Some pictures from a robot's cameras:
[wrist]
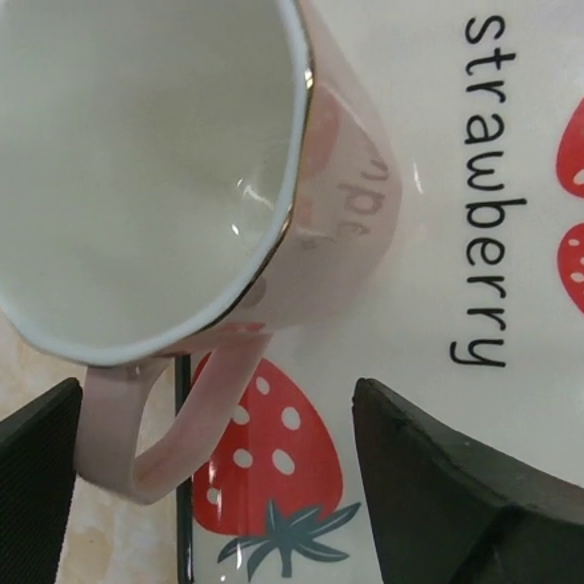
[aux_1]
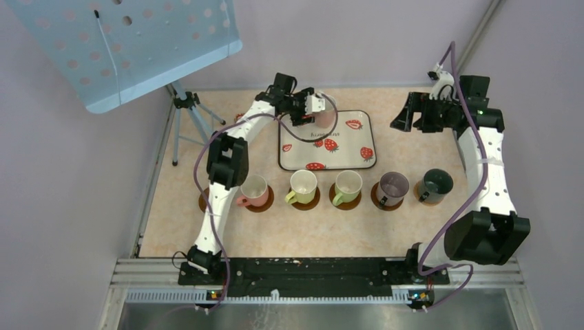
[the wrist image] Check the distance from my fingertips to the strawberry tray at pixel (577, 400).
4.2 in

